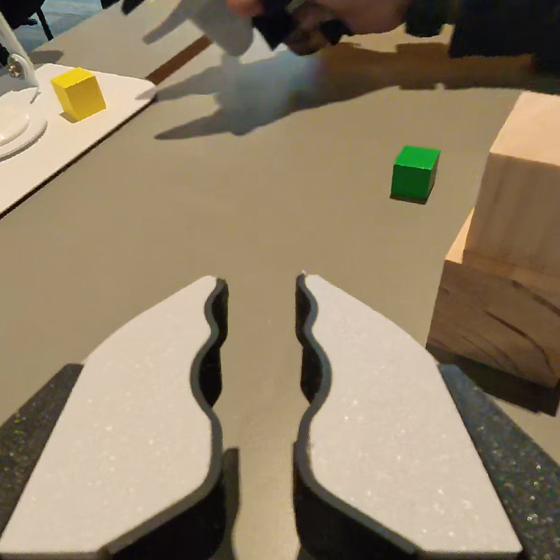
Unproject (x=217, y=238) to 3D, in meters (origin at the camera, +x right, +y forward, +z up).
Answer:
(-0.036, 0.273, 0.021)

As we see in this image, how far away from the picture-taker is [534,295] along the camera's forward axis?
0.544 feet

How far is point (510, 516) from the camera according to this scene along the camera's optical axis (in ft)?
0.219

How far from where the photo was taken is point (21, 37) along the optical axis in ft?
9.445

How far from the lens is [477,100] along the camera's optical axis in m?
0.350

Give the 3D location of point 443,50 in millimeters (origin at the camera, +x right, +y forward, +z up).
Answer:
(127, 408, 177)

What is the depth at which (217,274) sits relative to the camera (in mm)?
253

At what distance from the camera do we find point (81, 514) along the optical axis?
0.064 meters

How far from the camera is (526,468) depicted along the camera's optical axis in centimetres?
7.5

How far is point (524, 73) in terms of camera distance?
370mm

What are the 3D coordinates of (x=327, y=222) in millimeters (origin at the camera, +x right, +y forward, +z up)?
(25, 274, 30)

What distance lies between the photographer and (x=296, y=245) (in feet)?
0.863
